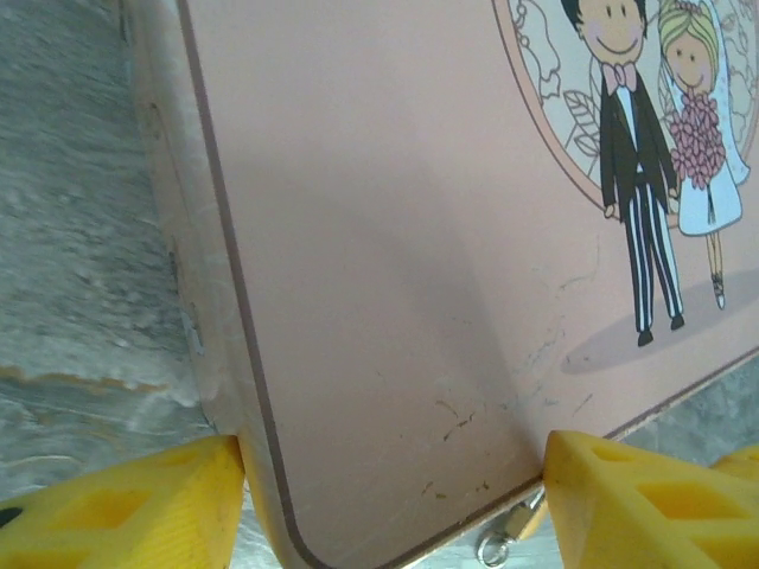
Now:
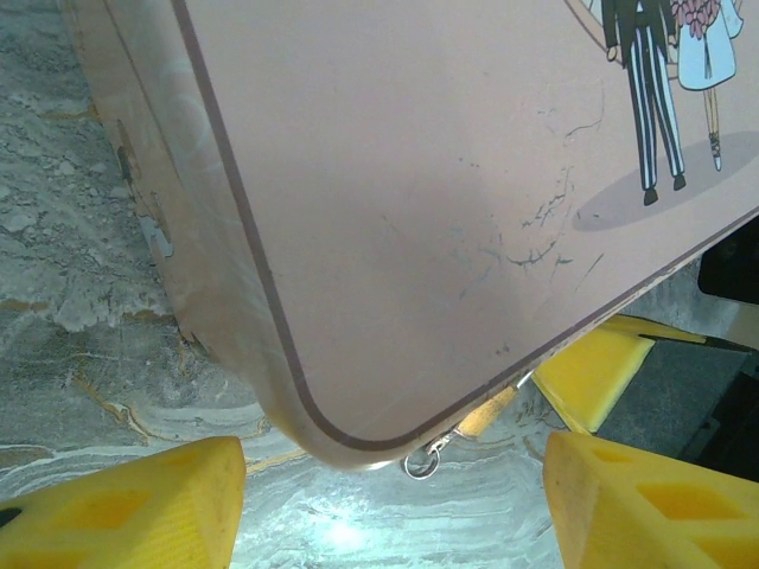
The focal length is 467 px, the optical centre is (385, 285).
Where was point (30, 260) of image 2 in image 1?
[154, 350]
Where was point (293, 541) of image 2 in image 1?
out of view
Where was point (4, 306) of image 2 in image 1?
[136, 389]
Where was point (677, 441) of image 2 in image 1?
hidden
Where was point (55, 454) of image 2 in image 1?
hidden
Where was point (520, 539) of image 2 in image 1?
out of view
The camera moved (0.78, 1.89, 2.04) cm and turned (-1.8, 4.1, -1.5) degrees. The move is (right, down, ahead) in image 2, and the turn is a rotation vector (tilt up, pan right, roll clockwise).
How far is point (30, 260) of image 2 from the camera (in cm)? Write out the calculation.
Same point in image 1: (154, 350)
Lens distortion: small
Without the rotation = (154, 350) rotated by (1.8, -4.1, 1.5) degrees = (110, 331)
Shift in x = 110 - 30 = 80 px
Pixels from centre = 110 - 385 = -275 px
Depth = (focal length * move right - pixels from centre * move ahead) / shift = (467 * 0.78 - (-275) * 2.04) / 80 = (364.26 - (-561)) / 80 = 925.26 / 80 = 11.6 cm
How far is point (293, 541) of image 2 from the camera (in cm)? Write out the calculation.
Same point in image 1: out of view, so can't triangulate
Depth by eye ~ 15.0 cm
